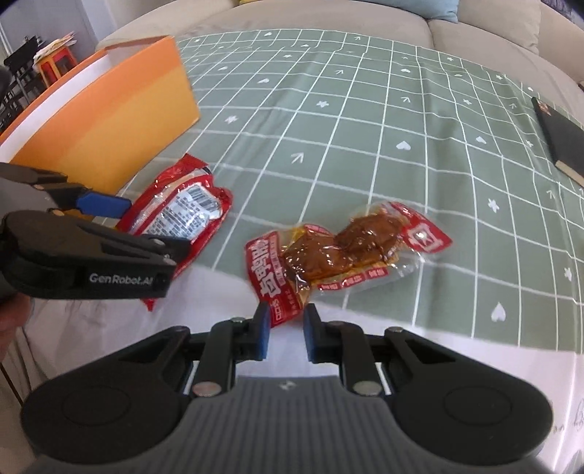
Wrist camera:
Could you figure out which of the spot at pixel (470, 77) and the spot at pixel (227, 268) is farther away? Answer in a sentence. The spot at pixel (470, 77) is the farther one.
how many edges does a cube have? A cube has 12 edges.
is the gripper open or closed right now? The gripper is open, with a gap between its two fingers.
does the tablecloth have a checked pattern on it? Yes, it has a grid of pale lines with small hearts.
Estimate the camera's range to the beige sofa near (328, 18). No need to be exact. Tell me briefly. Around 48 cm.
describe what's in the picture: A black two-finger gripper is over a table with a green checked cloth, where two shiny red snack packets lie near an orange box, with another black robotic part at the left and a light sofa behind.
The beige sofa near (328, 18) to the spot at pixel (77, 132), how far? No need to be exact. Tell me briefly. Around 60 cm.
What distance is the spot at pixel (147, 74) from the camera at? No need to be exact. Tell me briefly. Around 20 cm.
